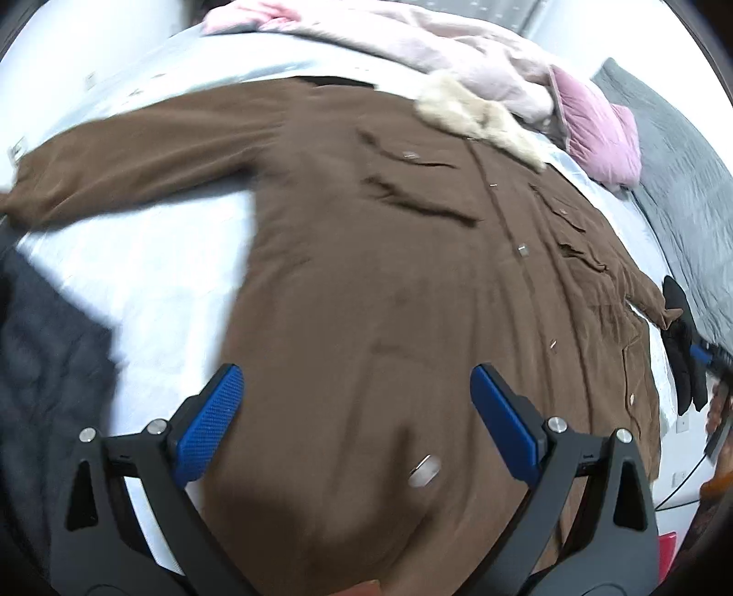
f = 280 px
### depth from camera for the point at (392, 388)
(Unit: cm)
15.9

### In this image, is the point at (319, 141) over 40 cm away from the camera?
Nope.

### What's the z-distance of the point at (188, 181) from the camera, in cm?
18.6

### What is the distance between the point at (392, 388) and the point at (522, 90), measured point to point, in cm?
82.7

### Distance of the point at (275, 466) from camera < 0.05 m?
Nope.

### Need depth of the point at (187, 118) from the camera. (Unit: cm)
19.7

